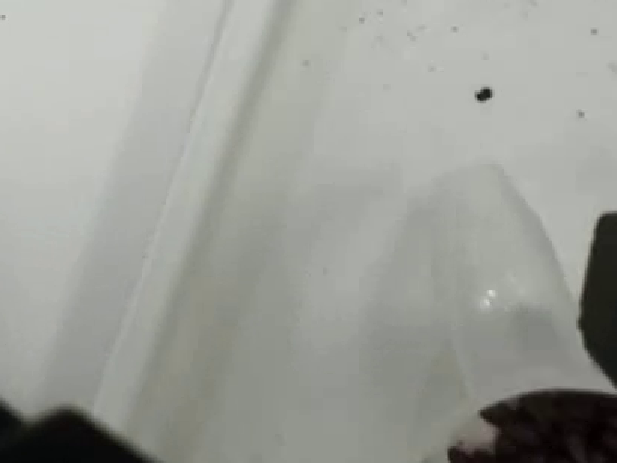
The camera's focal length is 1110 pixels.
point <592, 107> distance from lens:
13 inches
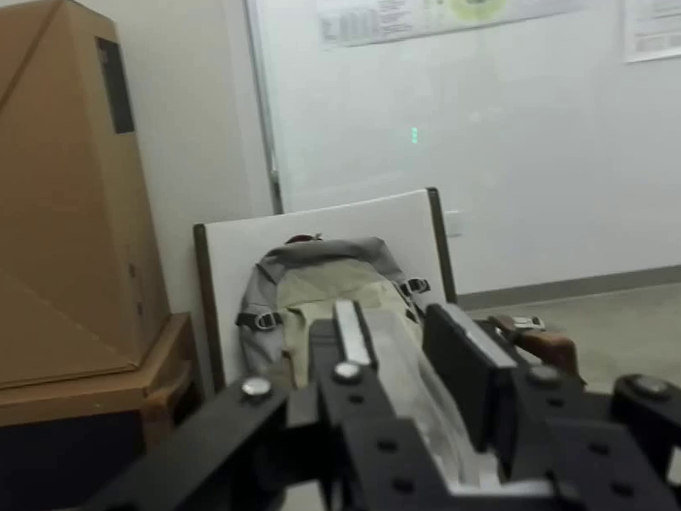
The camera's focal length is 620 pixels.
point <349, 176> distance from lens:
103 inches
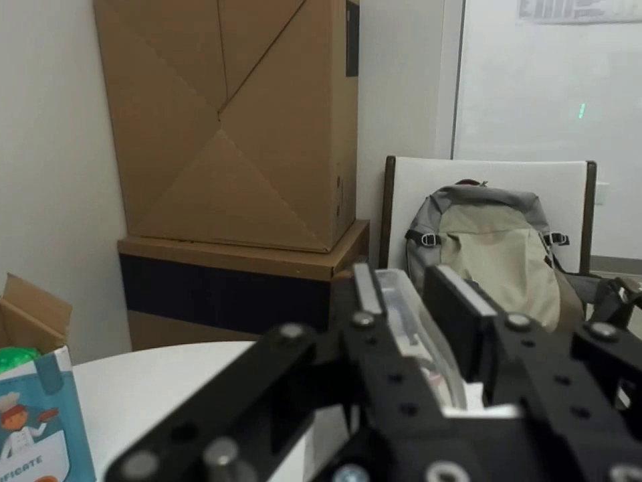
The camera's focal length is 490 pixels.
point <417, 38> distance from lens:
46 inches
